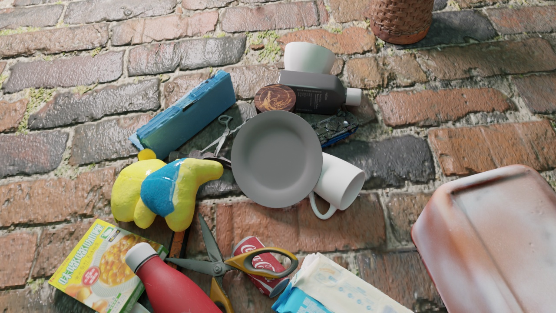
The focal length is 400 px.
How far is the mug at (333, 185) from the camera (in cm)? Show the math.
Opposite edges: (341, 159), (322, 219)
Physical size parallel to the image plane: about 11.7 cm
Apparent size = sqrt((341 - 322)^2 + (219 - 159)^2) = 63 px
Depth = focal length * physical size / apparent size = 400 * 11.7 / 63 = 74.3 cm
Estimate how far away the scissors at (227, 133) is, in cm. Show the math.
Opposite edges: (200, 152), (251, 117)
Physical size parallel to the image plane: about 12.7 cm
Apparent size = sqrt((251 - 200)^2 + (152 - 117)^2) = 62 px
Depth = focal length * physical size / apparent size = 400 * 12.7 / 62 = 81.9 cm
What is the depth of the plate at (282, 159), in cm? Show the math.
Opposite edges: (276, 110), (276, 208)
Physical size parallel to the image plane: about 18.0 cm
Apparent size = 208 - 110 = 98 px
Depth = focal length * physical size / apparent size = 400 * 18.0 / 98 = 73.5 cm
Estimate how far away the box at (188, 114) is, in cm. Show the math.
Opposite edges: (140, 150), (231, 80)
Physical size parallel to the image plane: about 24.4 cm
Apparent size = sqrt((231 - 140)^2 + (150 - 80)^2) = 115 px
Depth = focal length * physical size / apparent size = 400 * 24.4 / 115 = 84.9 cm
